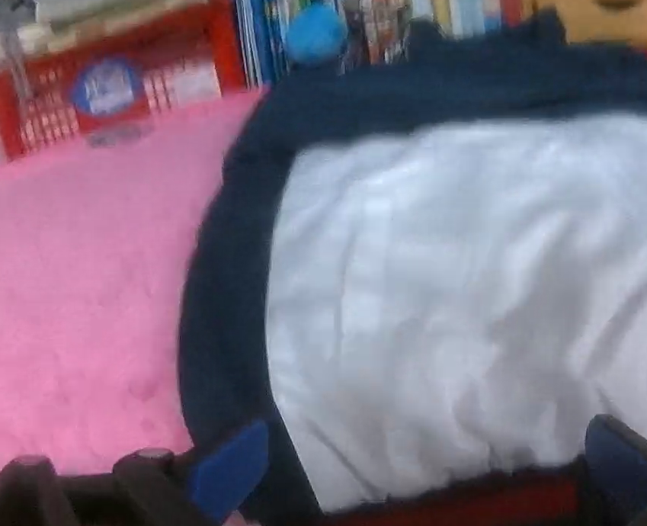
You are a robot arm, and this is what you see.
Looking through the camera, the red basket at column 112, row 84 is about 26.6 in away.
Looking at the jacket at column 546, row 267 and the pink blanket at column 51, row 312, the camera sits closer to the jacket.
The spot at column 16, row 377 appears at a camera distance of 10.0 in.
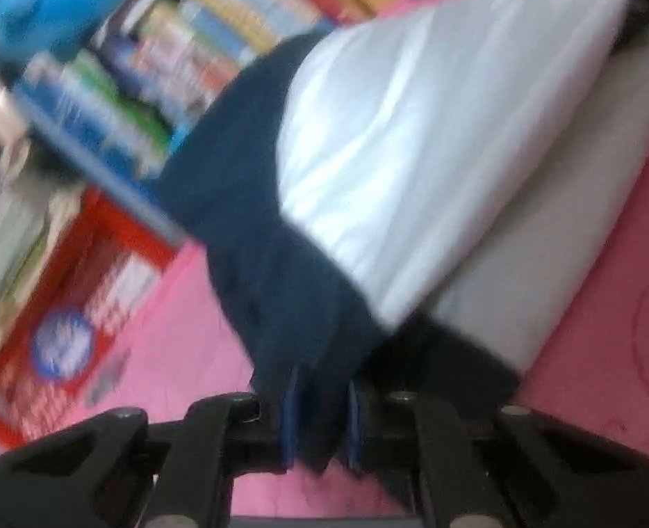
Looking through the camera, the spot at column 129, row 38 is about 21.1 in away.
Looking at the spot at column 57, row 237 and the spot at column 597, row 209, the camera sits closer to the spot at column 597, row 209.
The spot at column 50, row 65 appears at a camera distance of 19.4 in.
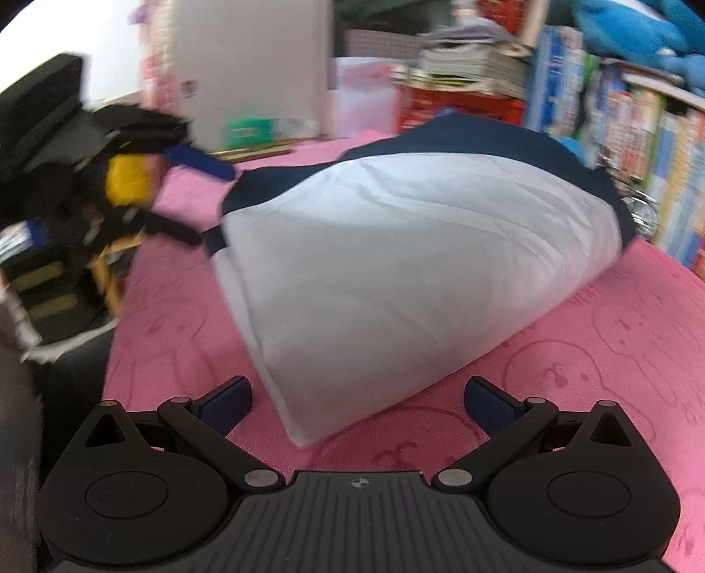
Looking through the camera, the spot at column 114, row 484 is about 1.7 in away.
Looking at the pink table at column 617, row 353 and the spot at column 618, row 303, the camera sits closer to the pink table at column 617, row 353.
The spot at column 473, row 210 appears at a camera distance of 7.1 in.
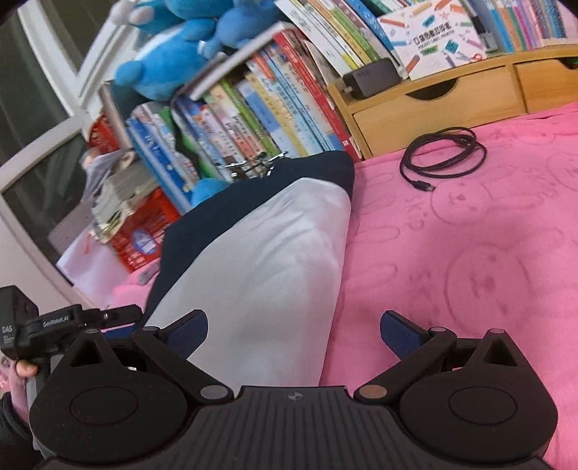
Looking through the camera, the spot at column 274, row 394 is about 2.2 in away.
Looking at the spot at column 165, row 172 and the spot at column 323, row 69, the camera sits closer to the spot at column 323, row 69.
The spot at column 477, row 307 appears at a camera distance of 5.2 in.
